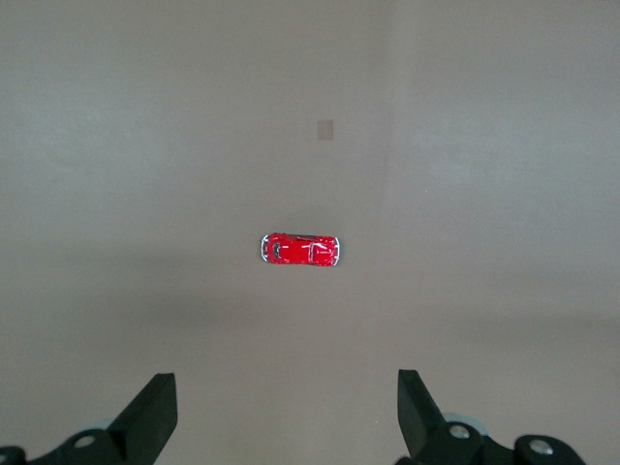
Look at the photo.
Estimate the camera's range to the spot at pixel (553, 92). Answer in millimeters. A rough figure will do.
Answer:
Approx. 553 mm.
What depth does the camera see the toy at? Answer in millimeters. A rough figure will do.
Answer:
Approx. 553 mm.
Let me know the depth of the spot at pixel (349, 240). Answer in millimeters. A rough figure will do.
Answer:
Approx. 578 mm.
